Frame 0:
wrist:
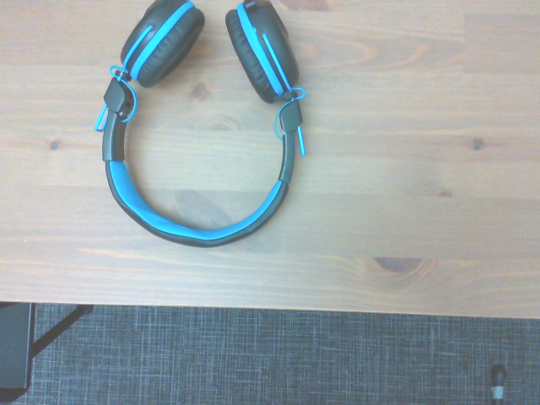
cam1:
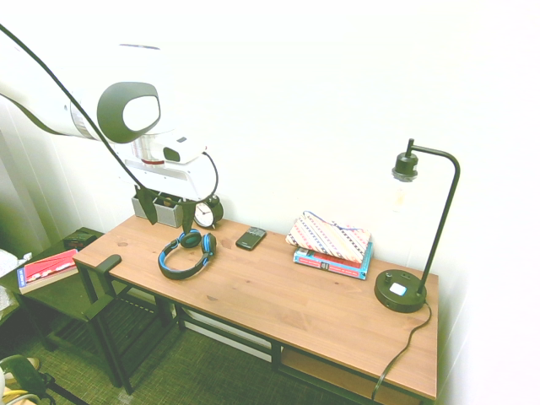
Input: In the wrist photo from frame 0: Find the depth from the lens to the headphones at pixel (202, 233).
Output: Estimated at 382 millimeters.
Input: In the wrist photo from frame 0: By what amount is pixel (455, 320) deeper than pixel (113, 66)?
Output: Pixel (455, 320) is 721 millimeters farther back.
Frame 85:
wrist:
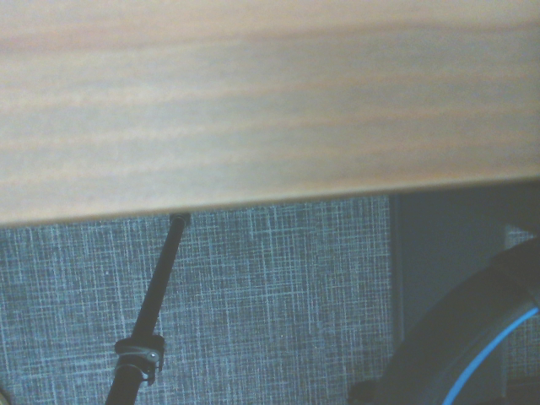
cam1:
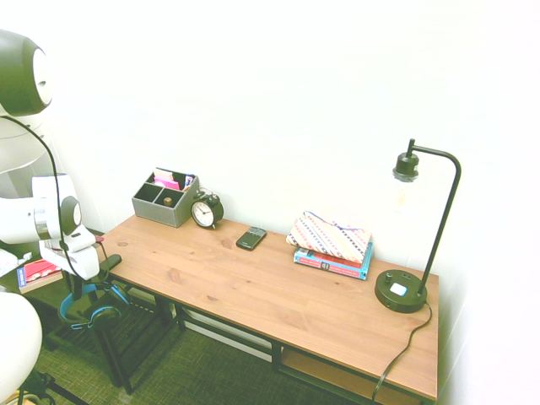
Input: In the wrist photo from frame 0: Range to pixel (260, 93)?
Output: Estimated at 380 millimeters.
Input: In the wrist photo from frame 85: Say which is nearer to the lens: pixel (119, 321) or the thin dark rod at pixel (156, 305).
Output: the thin dark rod at pixel (156, 305)
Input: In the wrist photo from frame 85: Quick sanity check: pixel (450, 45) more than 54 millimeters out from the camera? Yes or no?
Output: yes
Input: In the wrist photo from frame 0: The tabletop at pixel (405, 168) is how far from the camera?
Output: The depth is 395 millimeters.
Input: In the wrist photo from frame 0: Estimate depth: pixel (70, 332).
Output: Depth: 1135 millimeters.
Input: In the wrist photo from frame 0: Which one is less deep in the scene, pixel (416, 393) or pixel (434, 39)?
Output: Pixel (434, 39) is the nearer one.
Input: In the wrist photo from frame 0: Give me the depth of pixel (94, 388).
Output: It's about 1124 millimeters away.
